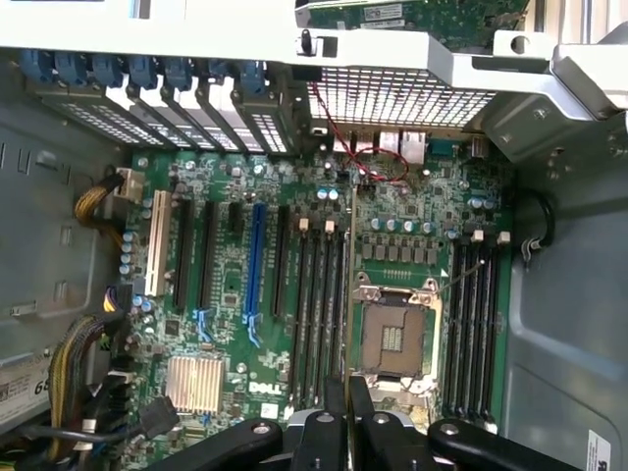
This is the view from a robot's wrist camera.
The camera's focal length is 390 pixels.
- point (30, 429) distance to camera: 24.3 centimetres
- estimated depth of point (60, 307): 26.9 centimetres
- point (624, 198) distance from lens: 19.1 centimetres
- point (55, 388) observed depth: 24.3 centimetres
